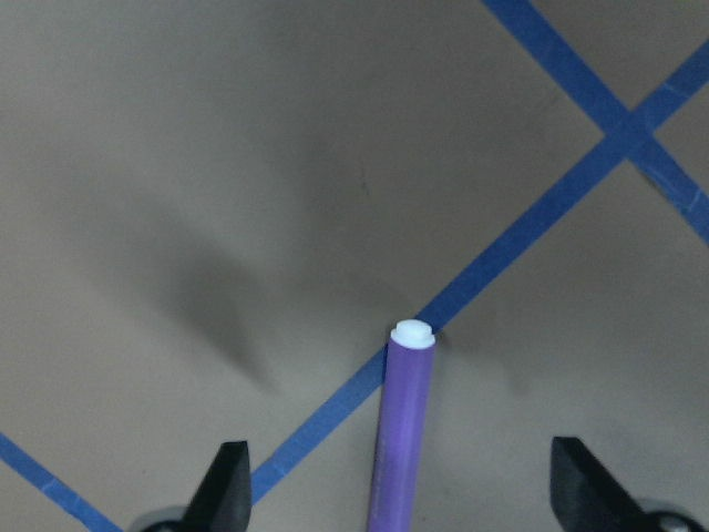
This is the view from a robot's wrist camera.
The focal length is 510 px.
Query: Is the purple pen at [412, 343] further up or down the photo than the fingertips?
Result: Up.
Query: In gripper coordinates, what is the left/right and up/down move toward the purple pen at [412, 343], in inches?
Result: Right: 0.2 inches, up: 1.2 inches.
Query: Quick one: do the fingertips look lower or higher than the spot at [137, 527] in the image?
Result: Higher.
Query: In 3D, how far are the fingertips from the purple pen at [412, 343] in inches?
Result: 1.4 inches.
